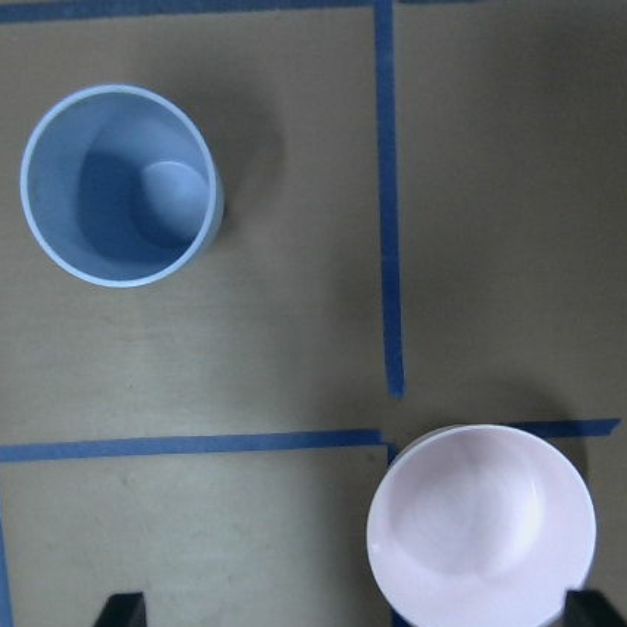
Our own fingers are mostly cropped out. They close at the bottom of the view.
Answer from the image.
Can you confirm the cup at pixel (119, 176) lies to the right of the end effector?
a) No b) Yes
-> a
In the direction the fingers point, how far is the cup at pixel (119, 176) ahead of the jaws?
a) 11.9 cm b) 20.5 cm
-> b
